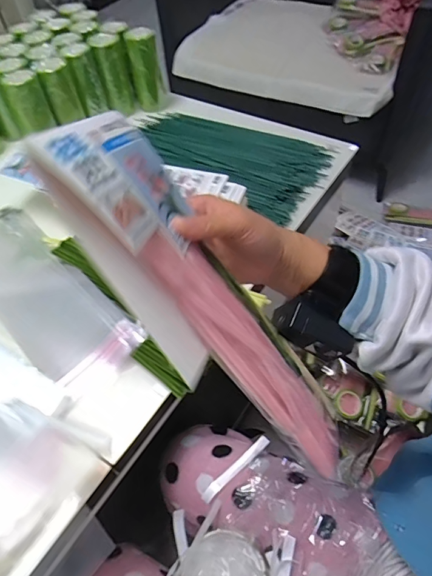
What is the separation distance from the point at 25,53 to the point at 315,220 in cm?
87.9

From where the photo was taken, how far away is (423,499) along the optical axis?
17.00 inches

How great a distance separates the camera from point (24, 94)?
73.2 cm

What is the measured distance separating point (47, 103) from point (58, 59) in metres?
0.080

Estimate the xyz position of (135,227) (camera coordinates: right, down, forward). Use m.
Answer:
(-0.046, -0.034, 0.234)

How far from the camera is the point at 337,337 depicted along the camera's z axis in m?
0.353

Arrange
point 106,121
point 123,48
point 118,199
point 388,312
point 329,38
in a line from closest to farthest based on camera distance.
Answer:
point 118,199 < point 106,121 < point 388,312 < point 123,48 < point 329,38

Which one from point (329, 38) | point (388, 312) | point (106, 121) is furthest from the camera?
point (329, 38)

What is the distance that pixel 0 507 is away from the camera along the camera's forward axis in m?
0.448

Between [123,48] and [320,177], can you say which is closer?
[320,177]

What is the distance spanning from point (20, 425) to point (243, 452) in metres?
0.277

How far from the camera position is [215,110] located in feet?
3.069

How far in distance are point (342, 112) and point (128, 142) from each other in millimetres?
1235

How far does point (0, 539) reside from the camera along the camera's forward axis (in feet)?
1.426

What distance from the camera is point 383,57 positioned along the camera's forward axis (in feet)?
4.171

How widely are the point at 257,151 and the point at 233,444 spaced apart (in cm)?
51.3

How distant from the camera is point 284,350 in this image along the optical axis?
1.113 feet

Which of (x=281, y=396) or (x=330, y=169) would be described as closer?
(x=281, y=396)

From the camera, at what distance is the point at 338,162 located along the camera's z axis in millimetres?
747

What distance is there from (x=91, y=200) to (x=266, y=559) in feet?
1.527

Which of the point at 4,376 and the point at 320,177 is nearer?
the point at 4,376

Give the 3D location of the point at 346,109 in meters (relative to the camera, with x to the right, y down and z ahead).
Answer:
(0.413, -0.564, 1.306)

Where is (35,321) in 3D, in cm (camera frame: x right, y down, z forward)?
(-23.9, 4.4, 54.9)
